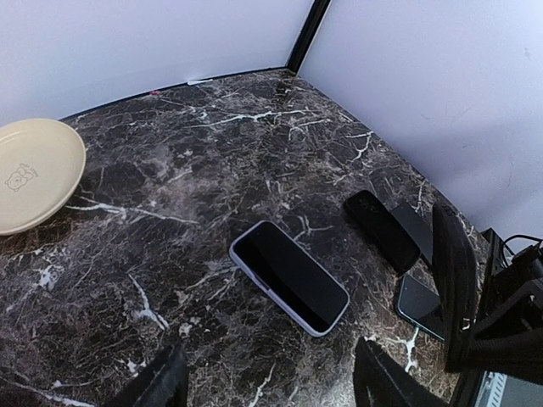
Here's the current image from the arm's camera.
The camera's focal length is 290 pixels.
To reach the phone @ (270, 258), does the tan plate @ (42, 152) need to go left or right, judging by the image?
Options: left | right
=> right
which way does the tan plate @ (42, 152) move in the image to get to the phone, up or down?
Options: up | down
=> down
